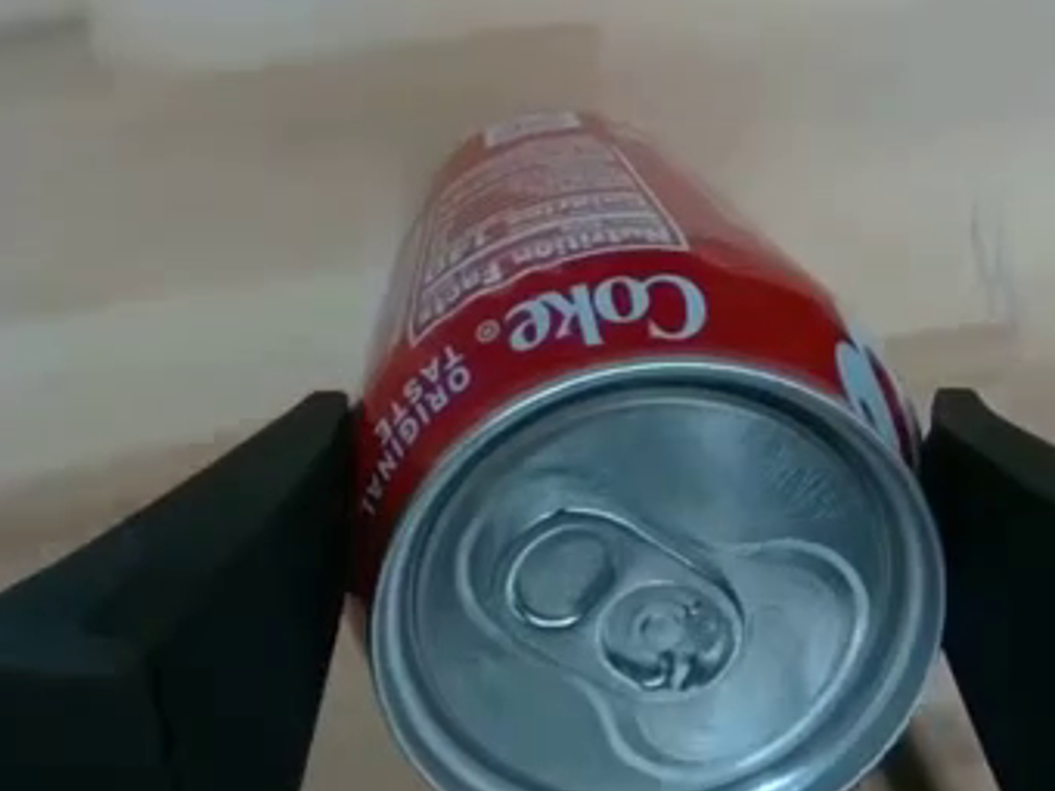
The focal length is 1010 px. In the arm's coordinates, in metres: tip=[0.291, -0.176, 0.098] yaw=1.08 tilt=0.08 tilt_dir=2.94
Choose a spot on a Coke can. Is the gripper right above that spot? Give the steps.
Coke can: at (653, 497)
Going straight down, the gripper lands at: (658, 448)
Offset right in the image: about -0.002 m
Offset up in the image: about 0.004 m
Image right, in the arm's axes = (cos(yaw), sin(yaw)) = (cos(1.08), sin(1.08)) = (0.471, 0.882)
Image up, in the arm's axes = (-sin(yaw), cos(yaw)) = (-0.882, 0.471)
Move = offset right * image right + offset up * image up = -0.002 * (0.471, 0.882) + 0.004 * (-0.882, 0.471) = (-0.004, 0.000) m
New position = tip + move = (0.291, -0.176) + (-0.004, 0.000) = (0.287, -0.176) m
Length of the move = sqrt((-0.004)^2 + 0.000^2) = 0.004 m
Lined up (within 0.02 m)? 0.004 < 0.02, so yes
